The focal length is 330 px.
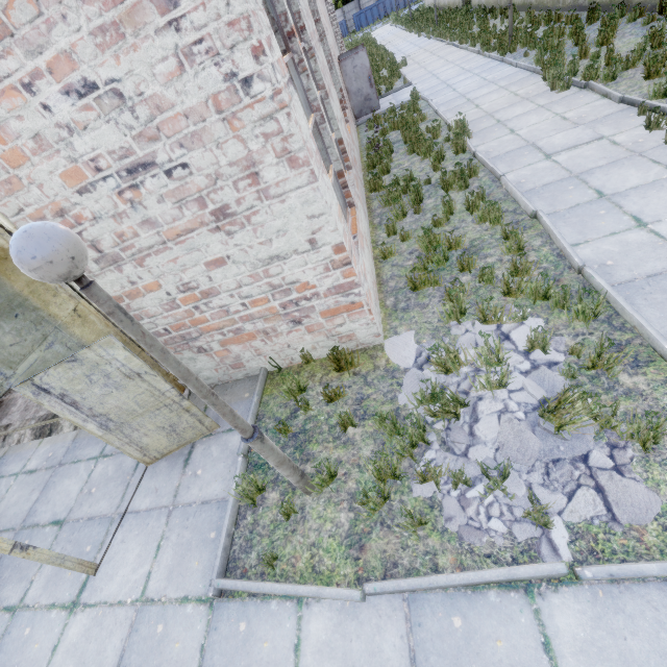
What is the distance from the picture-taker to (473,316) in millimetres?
4762

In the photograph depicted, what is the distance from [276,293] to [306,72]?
3238mm

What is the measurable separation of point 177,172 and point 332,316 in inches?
97.7

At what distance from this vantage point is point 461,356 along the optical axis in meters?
4.17

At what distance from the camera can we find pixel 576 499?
2.90 metres

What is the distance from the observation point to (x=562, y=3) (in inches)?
574

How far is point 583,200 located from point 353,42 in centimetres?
4895

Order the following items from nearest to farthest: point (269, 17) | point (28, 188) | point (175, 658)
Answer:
point (175, 658), point (28, 188), point (269, 17)

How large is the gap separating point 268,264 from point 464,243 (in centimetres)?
361

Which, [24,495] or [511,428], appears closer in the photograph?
[511,428]

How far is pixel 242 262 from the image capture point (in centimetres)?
411

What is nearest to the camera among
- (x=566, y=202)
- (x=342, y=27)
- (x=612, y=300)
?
(x=612, y=300)

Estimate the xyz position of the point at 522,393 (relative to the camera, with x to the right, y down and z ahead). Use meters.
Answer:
(2.02, 0.64, 3.55)

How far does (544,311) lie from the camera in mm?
4379

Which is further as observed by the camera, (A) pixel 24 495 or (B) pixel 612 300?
(A) pixel 24 495

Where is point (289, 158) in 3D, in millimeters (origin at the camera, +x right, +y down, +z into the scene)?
(-436, -1720, 3285)

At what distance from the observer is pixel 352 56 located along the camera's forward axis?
13.2 meters

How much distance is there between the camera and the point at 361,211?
6.86 m

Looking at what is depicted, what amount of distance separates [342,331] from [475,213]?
12.7ft

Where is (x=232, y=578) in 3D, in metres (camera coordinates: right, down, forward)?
(-1.07, 2.60, 3.53)

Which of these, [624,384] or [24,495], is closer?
[624,384]

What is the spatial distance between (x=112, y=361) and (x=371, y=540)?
3.39m

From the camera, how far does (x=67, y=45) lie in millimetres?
2715
